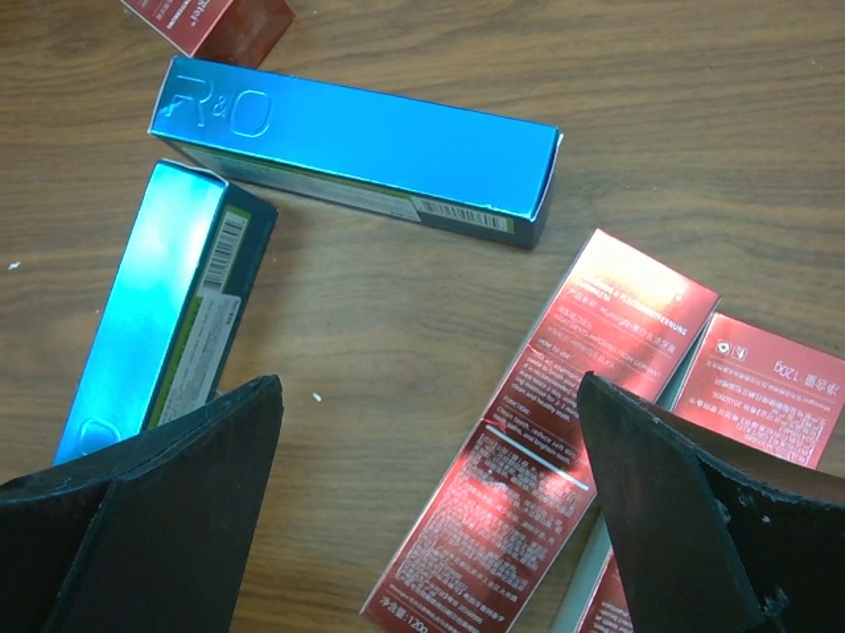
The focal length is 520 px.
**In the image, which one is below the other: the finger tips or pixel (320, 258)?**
the finger tips

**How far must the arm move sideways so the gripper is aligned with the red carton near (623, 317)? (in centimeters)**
right by 7.7 cm

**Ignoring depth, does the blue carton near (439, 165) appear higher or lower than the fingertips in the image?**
higher

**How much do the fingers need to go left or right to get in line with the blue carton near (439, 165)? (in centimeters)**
right by 0.4 cm

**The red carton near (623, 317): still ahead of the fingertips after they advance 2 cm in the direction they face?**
yes

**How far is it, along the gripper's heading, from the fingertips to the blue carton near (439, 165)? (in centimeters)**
10.7 cm

